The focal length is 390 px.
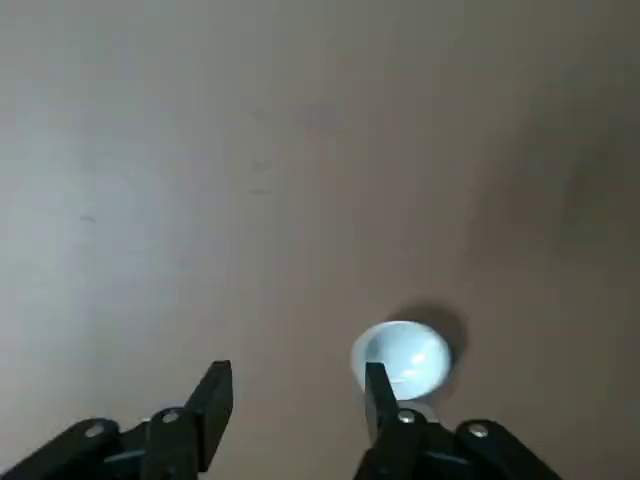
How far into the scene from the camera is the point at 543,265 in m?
0.28

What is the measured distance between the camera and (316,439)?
0.34 m

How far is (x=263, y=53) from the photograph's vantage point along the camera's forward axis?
0.857 ft

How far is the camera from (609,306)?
28.1 centimetres

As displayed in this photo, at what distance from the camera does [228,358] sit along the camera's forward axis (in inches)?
12.79

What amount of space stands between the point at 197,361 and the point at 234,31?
10.15 inches

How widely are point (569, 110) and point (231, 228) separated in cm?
24.7

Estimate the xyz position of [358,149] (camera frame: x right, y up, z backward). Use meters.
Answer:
(0.026, 0.065, -0.271)

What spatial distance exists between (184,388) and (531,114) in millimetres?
345

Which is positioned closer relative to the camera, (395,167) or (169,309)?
(395,167)

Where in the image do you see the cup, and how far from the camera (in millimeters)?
[402,361], 301 millimeters

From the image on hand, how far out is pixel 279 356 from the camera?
31.9 cm

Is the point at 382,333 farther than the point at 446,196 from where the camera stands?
Yes

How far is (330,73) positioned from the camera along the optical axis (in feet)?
0.85

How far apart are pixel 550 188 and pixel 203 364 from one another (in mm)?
301

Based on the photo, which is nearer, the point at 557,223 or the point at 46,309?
the point at 557,223

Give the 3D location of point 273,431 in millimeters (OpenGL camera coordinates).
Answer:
(-42, -167, -339)

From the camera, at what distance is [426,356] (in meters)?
0.29
